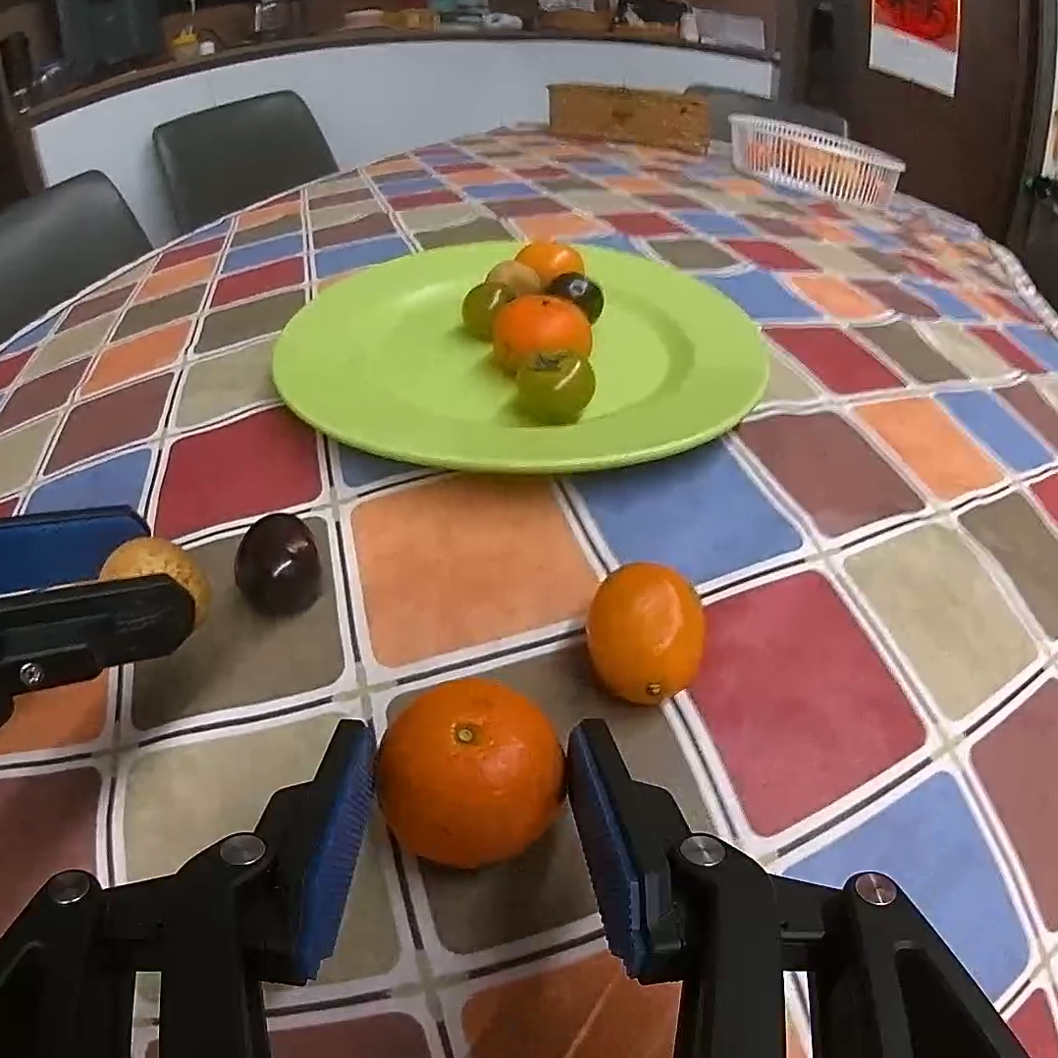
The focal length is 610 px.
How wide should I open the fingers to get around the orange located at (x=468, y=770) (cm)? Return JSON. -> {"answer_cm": 4}
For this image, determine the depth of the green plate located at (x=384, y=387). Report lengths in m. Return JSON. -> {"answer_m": 0.24}
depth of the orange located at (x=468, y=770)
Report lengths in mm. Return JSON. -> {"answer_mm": 103}
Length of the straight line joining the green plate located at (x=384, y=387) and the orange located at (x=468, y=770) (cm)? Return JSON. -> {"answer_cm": 18}
